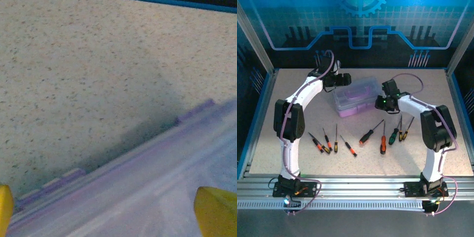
Input: I need the approach-axis distance from the fingertips to the case @ [154, 196].
Output: ~103 mm
Input: In this wrist-cam shot, is the case @ [154, 196] on the left or the right side of the fingers?
Output: right
